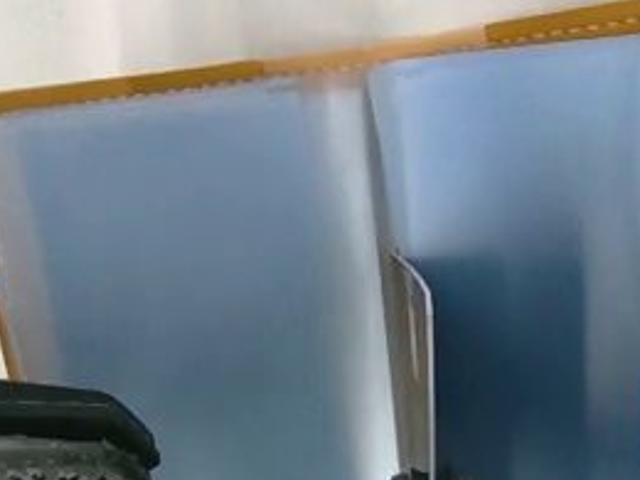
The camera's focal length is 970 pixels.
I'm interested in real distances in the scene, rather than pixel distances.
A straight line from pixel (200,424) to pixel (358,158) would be 5.3 centimetres long.
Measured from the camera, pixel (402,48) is 17.0 centimetres away.
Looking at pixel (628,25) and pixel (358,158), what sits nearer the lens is pixel (628,25).
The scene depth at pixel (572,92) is 13.6 centimetres.
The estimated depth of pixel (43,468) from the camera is 12.9 centimetres.
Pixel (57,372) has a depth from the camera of 16.2 centimetres.
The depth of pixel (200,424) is 16.7 centimetres.
